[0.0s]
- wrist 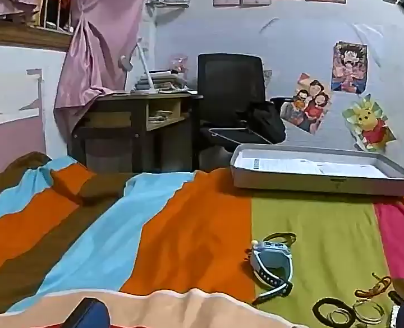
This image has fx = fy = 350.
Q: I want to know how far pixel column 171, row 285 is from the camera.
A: 17.6 inches
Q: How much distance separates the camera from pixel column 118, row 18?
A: 69.6 inches
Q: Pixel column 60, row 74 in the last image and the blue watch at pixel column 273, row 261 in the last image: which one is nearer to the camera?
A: The blue watch at pixel column 273, row 261 in the last image
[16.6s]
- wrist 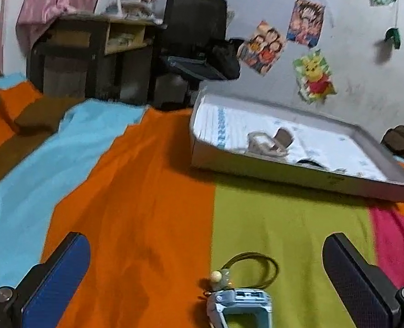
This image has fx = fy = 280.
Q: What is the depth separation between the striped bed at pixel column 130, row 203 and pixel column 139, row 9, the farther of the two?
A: 50.2 inches
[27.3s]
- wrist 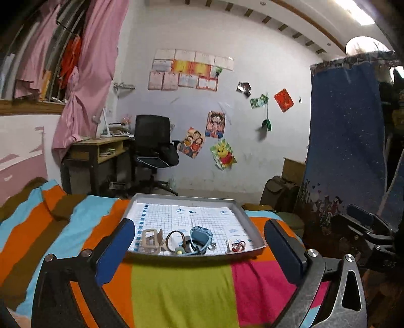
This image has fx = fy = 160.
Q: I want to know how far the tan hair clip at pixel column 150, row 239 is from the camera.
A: 12.8 inches
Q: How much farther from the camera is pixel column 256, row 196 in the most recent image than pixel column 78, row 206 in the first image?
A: 58.3 inches
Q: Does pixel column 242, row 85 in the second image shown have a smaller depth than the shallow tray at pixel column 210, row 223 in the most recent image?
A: Nope
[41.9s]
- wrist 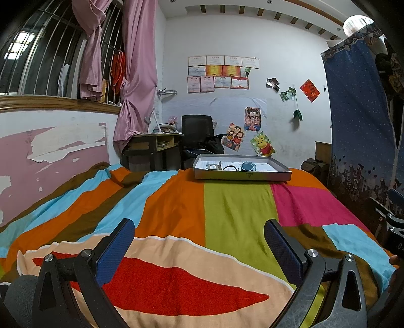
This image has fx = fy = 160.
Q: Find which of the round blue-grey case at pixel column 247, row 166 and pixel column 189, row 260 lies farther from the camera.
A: The round blue-grey case at pixel column 247, row 166
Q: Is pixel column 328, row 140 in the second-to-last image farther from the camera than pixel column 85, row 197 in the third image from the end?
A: Yep
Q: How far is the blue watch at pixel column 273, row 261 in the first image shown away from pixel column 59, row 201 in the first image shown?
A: 28.5 inches
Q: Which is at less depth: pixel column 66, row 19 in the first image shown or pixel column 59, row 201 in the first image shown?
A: Pixel column 59, row 201 in the first image shown
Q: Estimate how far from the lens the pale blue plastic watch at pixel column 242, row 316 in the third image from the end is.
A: 9.3 inches
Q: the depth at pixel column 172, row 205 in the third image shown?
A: 20.1 inches
